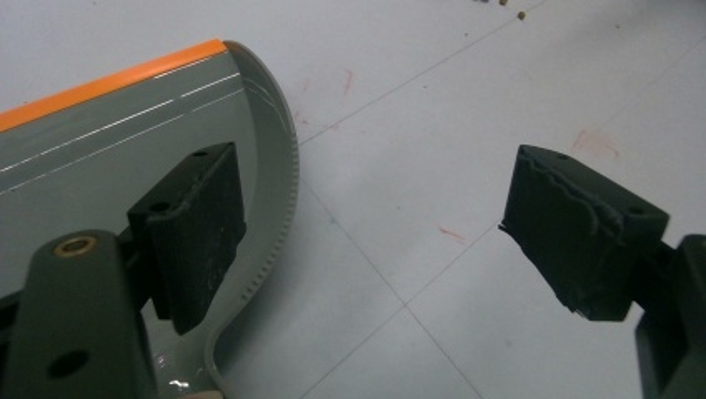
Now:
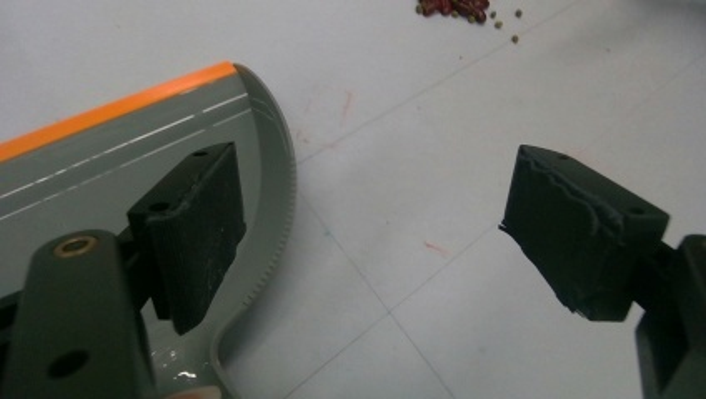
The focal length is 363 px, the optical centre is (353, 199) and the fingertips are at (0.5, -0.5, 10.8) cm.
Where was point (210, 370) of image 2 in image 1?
[206, 376]
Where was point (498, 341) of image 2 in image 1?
[524, 334]
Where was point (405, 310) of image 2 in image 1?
[422, 301]
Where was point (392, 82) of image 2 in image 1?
[395, 59]
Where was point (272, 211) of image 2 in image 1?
[271, 197]
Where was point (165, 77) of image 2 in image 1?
[147, 56]
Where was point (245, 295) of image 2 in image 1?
[244, 289]
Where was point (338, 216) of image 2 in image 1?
[344, 202]
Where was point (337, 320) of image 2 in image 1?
[347, 315]
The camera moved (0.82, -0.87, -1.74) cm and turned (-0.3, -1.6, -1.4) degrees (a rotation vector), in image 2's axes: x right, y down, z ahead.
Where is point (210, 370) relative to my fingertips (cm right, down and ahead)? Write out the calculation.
Same point in image 1: (206, 376)
Lens distortion: small
With the camera's turn undone = (206, 376) rotated by (0.3, 1.6, 1.4) degrees = (214, 368)
Parallax in x = 214 - 210 = 4 px, too small to triangulate
Depth ~ 14.5 cm
Right of the camera = (x - centre x) * depth / focal length = (210 - 353) * 14.5 / 363 = -5.7 cm
Down from the camera = (y - centre y) * depth / focal length = (370 - 199) * 14.5 / 363 = 6.8 cm
Offset = (right, down, depth) - fingertips = (-5.7, 6.8, 14.5) - (0.5, -0.5, 10.8) = (-6.2, 7.3, 3.7) cm
Would the fingertips close on that exact spot? no
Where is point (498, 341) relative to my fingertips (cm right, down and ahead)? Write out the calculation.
Same point in image 1: (524, 334)
Lens distortion: small
With the camera's turn undone = (524, 334) rotated by (0.3, 1.6, 1.4) degrees = (533, 338)
Parallax in x = 533 - 498 = 35 px
Pixels from centre = 533 - 353 = 180 px
Depth = (focal length * move right - pixels from centre * move ahead) / parallax = (363 * 0.82 - 180 * (-1.74)) / 35 = (297.66 - (-313.2)) / 35 = 610.86 / 35 = 17.5 cm
Right of the camera = (x - centre x) * depth / focal length = (498 - 353) * 17.5 / 363 = 7.0 cm
Down from the camera = (y - centre y) * depth / focal length = (341 - 199) * 17.5 / 363 = 6.8 cm
Offset = (right, down, depth) - fingertips = (7.0, 6.8, 17.5) - (0.5, -0.5, 10.8) = (6.5, 7.3, 6.7) cm
Would the fingertips close on that exact spot? no
